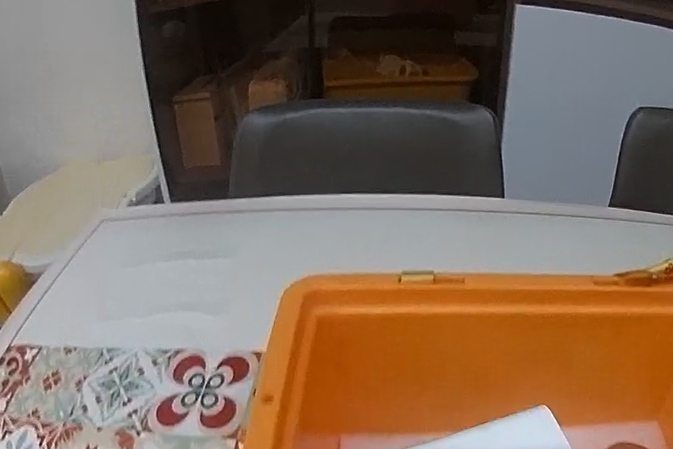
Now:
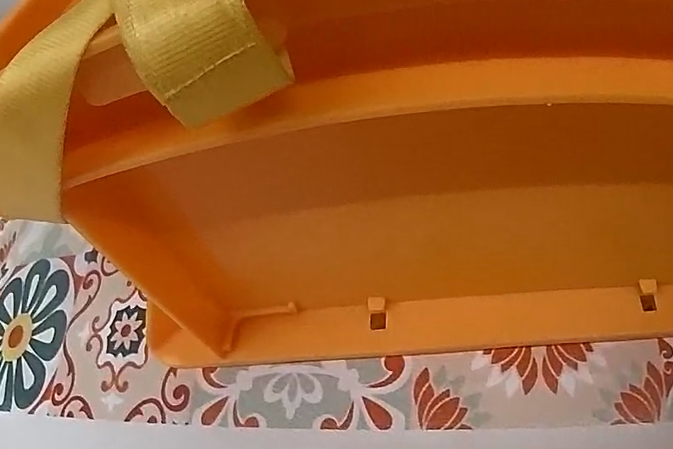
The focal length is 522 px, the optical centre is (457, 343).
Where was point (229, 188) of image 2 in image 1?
out of view
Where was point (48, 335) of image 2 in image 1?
out of view
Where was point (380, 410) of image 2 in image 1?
out of view
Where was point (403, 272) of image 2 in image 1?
out of view
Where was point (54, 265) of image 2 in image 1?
out of view
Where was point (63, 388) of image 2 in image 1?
out of view
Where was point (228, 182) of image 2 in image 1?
out of view
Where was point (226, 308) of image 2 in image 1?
out of view
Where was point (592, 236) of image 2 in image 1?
out of view
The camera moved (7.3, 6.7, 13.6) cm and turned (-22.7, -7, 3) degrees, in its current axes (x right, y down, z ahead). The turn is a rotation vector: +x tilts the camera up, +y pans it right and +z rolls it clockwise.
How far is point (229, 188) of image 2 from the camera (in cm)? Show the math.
Match in image 1: out of view, so can't triangulate
Estimated depth ≈ 11.9 cm
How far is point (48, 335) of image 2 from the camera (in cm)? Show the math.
Match in image 1: out of view, so can't triangulate
Estimated depth ≈ 21.3 cm
